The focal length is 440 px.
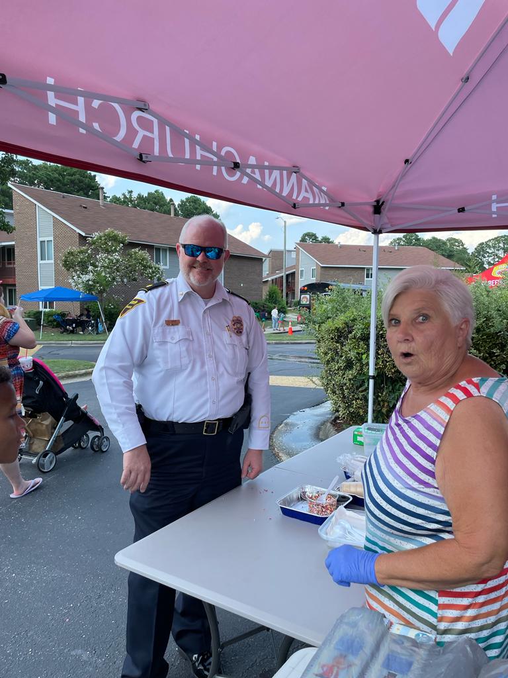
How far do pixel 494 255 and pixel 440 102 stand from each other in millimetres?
58334

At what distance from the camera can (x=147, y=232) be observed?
2716 centimetres

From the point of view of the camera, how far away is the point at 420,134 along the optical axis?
8.56ft

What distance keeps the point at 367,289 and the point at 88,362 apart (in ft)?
26.3

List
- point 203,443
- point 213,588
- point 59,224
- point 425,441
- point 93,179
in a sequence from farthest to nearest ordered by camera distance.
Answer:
point 93,179 → point 59,224 → point 203,443 → point 213,588 → point 425,441

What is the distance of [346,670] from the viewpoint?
964 mm

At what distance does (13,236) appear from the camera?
1094 inches

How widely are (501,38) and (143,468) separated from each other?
7.89ft

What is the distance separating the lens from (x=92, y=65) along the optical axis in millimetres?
1593

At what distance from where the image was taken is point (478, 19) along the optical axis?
1751 millimetres

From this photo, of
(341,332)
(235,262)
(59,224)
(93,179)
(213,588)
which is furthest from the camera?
(93,179)

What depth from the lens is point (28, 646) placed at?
240 centimetres

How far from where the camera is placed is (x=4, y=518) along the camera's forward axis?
3785 millimetres

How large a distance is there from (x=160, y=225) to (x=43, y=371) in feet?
84.7

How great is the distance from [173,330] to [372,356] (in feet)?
8.87

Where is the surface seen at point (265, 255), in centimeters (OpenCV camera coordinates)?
(86, -617, 3281)

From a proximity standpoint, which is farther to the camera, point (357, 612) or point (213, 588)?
point (213, 588)

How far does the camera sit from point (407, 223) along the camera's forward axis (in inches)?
152

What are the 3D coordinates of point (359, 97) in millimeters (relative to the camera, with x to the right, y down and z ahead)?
(532, -1216, 2229)

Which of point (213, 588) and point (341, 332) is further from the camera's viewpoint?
point (341, 332)

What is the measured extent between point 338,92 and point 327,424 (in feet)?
15.6

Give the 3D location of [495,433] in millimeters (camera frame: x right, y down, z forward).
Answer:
(548, 214, 1004)
